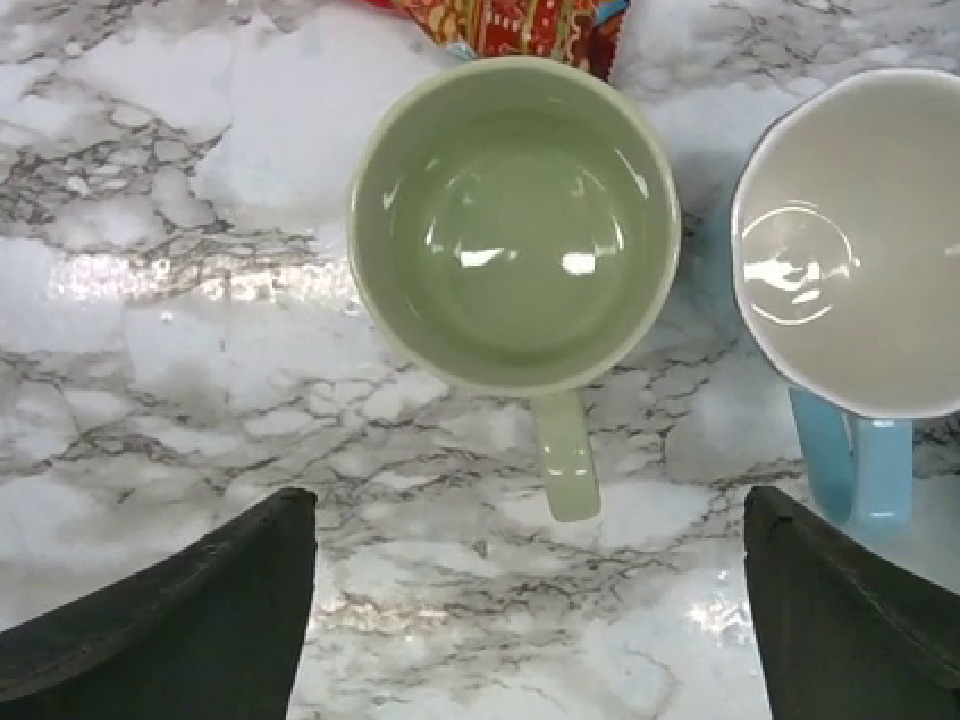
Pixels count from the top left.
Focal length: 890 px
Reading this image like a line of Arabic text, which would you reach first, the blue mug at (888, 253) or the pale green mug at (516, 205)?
the blue mug
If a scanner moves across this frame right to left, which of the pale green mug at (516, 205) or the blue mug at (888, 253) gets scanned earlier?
the blue mug
